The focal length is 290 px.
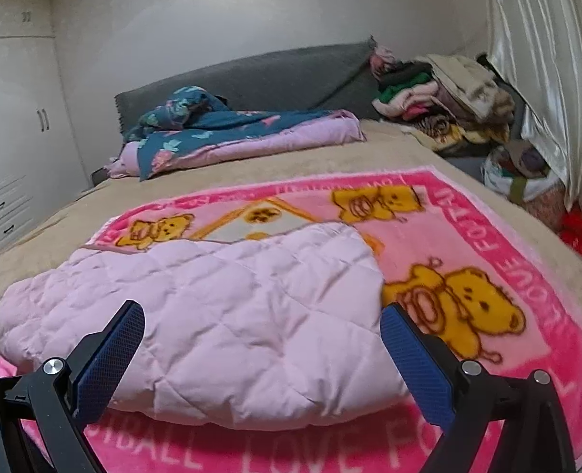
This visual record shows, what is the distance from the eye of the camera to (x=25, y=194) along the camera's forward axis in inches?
65.79

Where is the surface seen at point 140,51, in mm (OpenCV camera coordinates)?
(-1269, -1604, 1914)

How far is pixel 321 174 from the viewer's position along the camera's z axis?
1.015m

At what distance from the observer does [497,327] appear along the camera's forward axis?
0.992 ft

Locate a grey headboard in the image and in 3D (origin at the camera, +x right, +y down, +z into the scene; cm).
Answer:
(264,73), at (-17.3, -120.4, 192.4)

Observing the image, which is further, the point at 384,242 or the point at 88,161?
the point at 88,161

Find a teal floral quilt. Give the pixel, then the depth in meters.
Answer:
[216, 126], 1.543 meters

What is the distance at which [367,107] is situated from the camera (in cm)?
197.3

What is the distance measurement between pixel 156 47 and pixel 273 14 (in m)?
1.030

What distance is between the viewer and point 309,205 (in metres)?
0.744

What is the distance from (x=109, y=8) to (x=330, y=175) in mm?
2656

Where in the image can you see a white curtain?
[560, 78]

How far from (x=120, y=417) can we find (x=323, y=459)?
8.86 inches

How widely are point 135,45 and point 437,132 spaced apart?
2.477 meters

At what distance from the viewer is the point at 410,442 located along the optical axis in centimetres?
21.2

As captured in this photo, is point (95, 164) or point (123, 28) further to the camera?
point (95, 164)

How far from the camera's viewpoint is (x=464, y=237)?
506 millimetres

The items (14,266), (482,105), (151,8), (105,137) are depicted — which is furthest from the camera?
(105,137)

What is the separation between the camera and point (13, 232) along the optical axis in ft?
5.011

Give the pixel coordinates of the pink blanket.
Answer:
(550, 293)

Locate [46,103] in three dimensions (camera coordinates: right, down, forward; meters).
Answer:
(-2.289, -1.252, 1.828)
